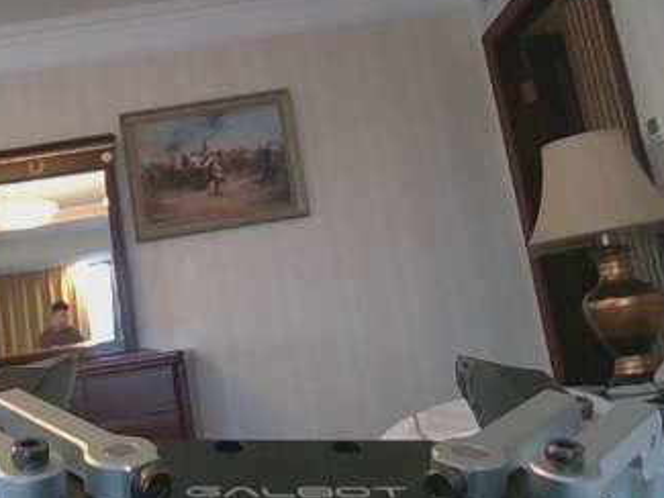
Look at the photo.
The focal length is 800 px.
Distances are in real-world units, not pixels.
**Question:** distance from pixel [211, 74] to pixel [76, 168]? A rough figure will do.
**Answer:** about 0.7m

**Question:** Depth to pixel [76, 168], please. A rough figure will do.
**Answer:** about 3.3m

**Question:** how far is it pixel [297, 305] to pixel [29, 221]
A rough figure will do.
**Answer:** about 1.2m

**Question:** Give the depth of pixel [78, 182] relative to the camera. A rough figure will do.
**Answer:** about 3.3m

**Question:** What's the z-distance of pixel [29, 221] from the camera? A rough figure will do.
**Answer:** about 3.3m

